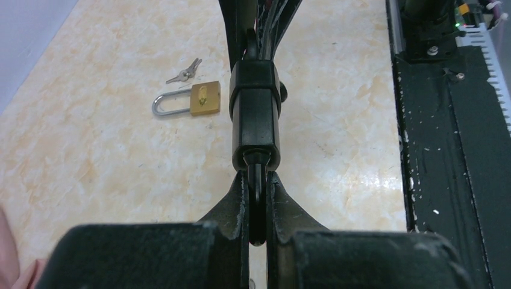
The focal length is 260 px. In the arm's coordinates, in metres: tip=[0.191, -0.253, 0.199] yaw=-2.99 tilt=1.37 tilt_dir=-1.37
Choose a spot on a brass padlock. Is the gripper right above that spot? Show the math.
Brass padlock: pixel (205, 91)
Going straight down, the gripper lands at: (259, 178)
Offset right in the picture ≈ -0.131 m
Offset up in the picture ≈ 0.216 m
Picture right, in the arm's axes = (cos(yaw), sin(yaw)) = (cos(-2.99), sin(-2.99)) = (-0.989, -0.151)
Picture up, in the arm's axes = (-sin(yaw), cos(yaw)) = (0.151, -0.989)
Move = offset right × picture right + offset up × picture up = -0.131 × (-0.989, -0.151) + 0.216 × (0.151, -0.989) = (0.162, -0.194) m
Goal = tip + move = (0.191, -0.253) + (0.162, -0.194) = (0.353, -0.447) m
Distance to move = √(0.162² + (-0.194)²) = 0.253 m
Lined up (within 0.02 m)? 0.253 ≥ 0.02, so no
